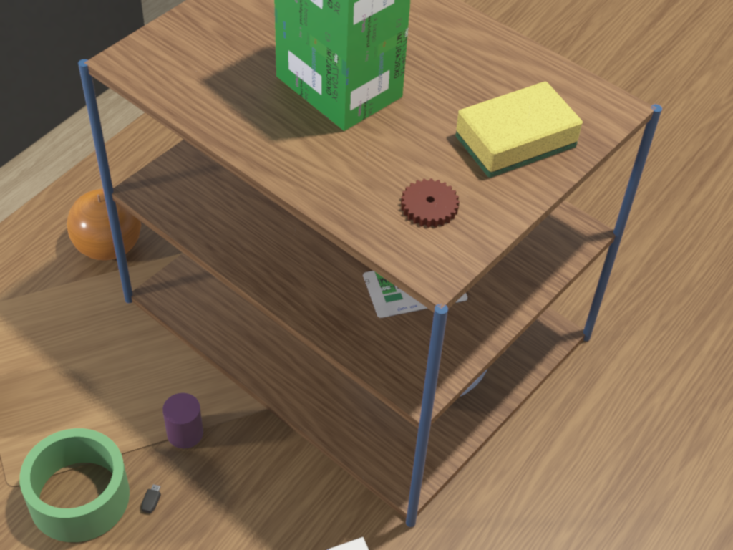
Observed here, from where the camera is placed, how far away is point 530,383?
1209 millimetres

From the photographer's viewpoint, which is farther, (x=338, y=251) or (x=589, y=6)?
(x=589, y=6)

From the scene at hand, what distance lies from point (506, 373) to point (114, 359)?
0.41 metres

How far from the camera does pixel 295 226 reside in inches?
44.05

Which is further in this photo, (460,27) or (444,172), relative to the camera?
(460,27)

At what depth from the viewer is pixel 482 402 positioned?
1.19 m

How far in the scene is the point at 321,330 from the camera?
3.416ft

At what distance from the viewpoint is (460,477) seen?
114.9 centimetres

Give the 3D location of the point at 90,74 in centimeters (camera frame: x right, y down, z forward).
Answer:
(-24.1, -17.5, 101.9)

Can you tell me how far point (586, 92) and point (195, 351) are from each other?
1.609ft

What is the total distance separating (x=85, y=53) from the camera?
2.56 metres

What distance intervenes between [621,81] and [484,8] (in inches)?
8.83

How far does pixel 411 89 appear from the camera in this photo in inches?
39.72

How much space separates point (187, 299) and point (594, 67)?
0.65m

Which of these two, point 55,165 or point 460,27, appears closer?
point 460,27

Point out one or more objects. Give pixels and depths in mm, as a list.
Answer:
- sponge (517, 129): 939 mm
- cylinder (182, 420): 1123 mm

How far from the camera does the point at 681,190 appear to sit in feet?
4.63

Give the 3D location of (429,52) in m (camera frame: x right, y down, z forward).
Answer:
(0.057, -0.198, 1.041)
